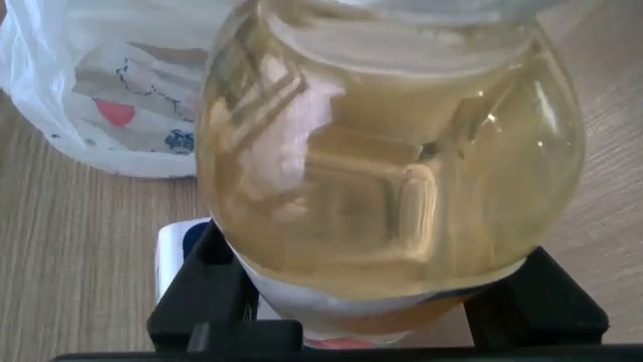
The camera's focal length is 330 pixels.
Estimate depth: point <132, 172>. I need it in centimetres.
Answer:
That's 24 centimetres.
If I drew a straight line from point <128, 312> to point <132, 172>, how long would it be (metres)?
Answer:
Approximately 0.10 metres.
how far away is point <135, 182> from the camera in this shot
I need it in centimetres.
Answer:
About 25 centimetres.
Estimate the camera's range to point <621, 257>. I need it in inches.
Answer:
That's 11 inches.
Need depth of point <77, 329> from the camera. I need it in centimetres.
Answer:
Somewhere near 19 centimetres.
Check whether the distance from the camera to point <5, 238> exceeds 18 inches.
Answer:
no
